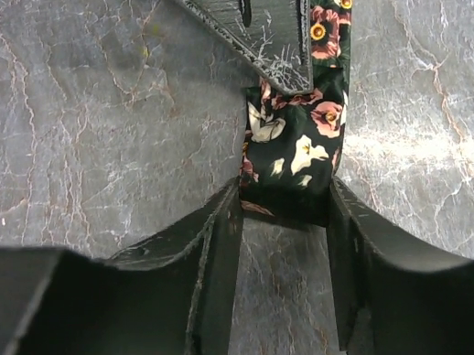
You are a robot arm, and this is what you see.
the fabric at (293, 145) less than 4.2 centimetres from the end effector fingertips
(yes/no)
yes

